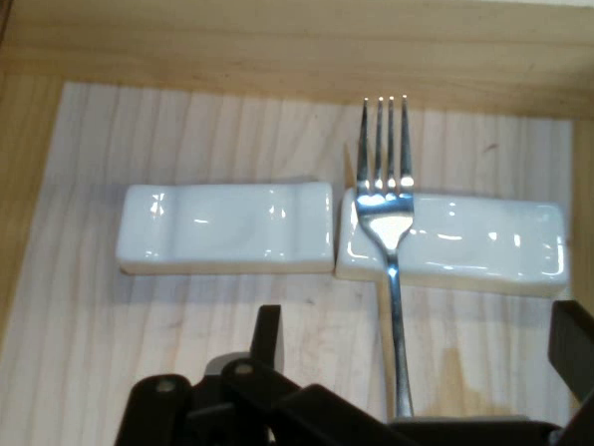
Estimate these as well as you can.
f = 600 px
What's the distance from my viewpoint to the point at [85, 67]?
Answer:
Around 12.7 inches.
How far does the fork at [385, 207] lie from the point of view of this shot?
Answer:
Around 11.1 inches.
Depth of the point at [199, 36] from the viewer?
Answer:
Around 11.1 inches.
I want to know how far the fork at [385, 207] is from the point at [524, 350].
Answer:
Around 3.7 inches.
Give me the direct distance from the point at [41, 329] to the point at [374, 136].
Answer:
Around 7.5 inches.
